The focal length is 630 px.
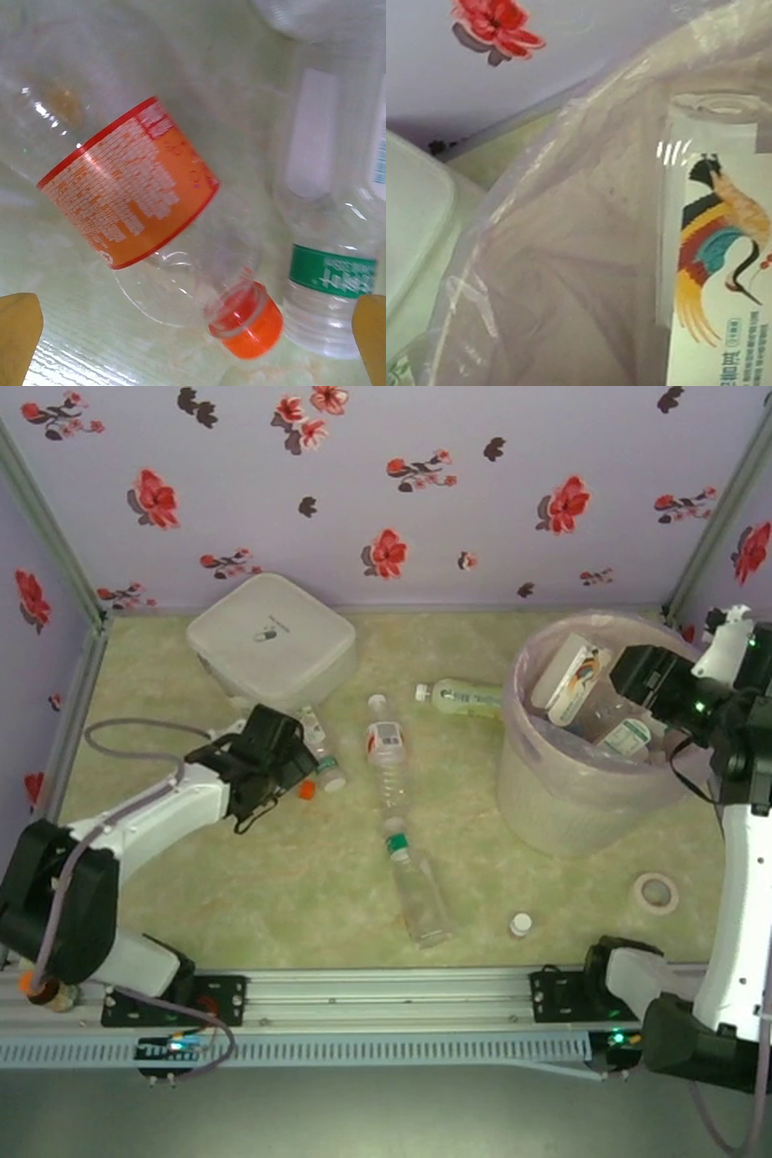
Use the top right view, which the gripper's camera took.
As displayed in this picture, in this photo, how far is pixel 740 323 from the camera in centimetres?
22.8

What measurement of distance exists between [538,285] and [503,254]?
21 millimetres

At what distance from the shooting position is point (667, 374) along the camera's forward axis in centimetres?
24.1

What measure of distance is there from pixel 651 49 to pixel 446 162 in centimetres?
63.4

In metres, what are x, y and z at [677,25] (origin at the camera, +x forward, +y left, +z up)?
(0.229, -0.036, 0.062)

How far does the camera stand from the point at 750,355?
0.234 metres

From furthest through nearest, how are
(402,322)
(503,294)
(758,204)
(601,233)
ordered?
(402,322)
(601,233)
(503,294)
(758,204)

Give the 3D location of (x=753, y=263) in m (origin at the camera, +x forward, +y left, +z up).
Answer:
(0.219, -0.062, -0.025)

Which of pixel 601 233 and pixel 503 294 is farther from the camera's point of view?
pixel 601 233

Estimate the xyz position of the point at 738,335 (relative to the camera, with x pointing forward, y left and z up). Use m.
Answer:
(0.230, -0.060, -0.053)

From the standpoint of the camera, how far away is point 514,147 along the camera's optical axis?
0.747m

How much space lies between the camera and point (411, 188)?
2.178 ft

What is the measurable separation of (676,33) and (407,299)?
462 mm

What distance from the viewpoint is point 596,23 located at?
2.198ft

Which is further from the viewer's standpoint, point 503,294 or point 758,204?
point 503,294

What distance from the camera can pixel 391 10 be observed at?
2.163 feet

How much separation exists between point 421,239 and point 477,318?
39.6cm

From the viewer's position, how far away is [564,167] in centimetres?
25.2

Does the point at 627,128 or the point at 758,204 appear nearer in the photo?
the point at 758,204

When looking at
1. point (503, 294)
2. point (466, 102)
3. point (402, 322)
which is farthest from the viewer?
point (466, 102)

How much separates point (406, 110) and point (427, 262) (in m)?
0.248

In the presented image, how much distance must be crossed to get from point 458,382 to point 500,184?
0.248 ft

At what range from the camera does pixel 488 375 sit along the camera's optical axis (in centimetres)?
24.1
